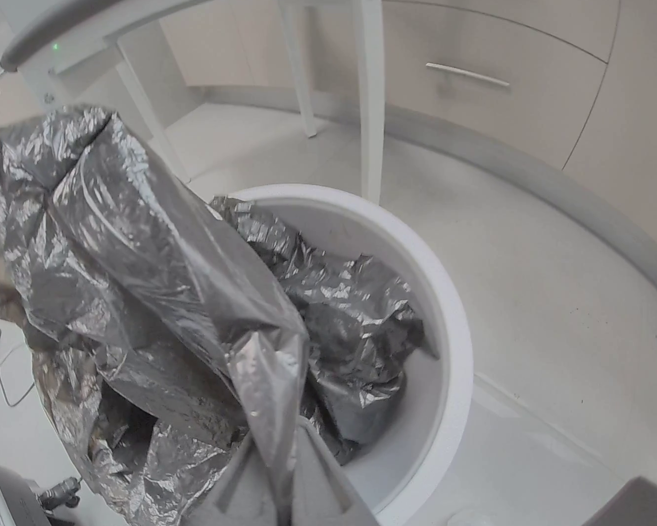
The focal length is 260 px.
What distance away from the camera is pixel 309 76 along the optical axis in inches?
23.31

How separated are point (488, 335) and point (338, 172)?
440 millimetres

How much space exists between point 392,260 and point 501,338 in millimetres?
312

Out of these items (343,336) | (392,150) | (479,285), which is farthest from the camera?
(392,150)

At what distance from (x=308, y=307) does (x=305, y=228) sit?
7.7 centimetres

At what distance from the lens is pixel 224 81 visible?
743mm

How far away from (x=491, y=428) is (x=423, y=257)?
31.3 centimetres

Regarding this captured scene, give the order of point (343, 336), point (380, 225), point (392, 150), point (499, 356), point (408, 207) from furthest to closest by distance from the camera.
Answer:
point (392, 150) → point (408, 207) → point (499, 356) → point (380, 225) → point (343, 336)

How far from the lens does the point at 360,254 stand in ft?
0.633

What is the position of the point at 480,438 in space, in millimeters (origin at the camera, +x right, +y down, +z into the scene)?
(215, 223, 281)

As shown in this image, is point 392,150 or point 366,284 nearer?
point 366,284

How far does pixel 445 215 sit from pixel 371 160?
197 millimetres

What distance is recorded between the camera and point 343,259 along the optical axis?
0.669 ft

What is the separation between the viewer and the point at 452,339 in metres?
0.121

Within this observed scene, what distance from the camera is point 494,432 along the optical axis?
0.930ft

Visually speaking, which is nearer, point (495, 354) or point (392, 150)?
point (495, 354)

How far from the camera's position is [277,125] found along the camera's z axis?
744 millimetres

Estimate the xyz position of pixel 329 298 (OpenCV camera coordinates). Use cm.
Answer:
(0.1, 2.0, 14.5)

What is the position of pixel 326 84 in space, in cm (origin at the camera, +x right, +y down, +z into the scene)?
(1.2, -45.2, 58.8)

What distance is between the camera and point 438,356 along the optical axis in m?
0.130

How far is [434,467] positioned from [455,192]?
21.55 inches

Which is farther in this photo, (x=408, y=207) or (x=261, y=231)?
(x=408, y=207)

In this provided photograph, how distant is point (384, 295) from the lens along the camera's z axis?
14.2cm
